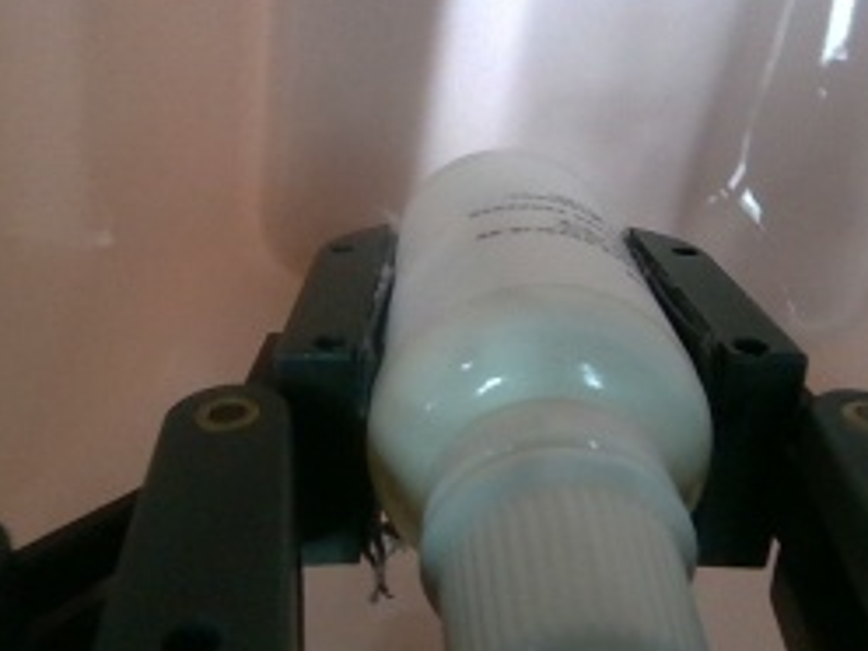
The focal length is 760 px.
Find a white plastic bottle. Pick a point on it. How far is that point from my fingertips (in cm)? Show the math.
Where the fingertips would meet: at (489, 302), depth ~ 11.2 cm
White plastic bottle: at (540, 407), depth ~ 6.6 cm
Ahead = object depth - fingertip depth = 6.6 - 11.2 = -4.6 cm
Right of the fingertips ~ 0.1 cm
Down from the fingertips ~ 0.6 cm
Distance = sqrt(ahead**2 + right**2 + down**2) = sqrt((-4.6)**2 + 0.1**2 + 0.6**2) = 4.6 cm
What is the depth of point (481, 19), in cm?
15.6
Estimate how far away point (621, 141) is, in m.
0.165
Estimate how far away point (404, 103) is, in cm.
16.5
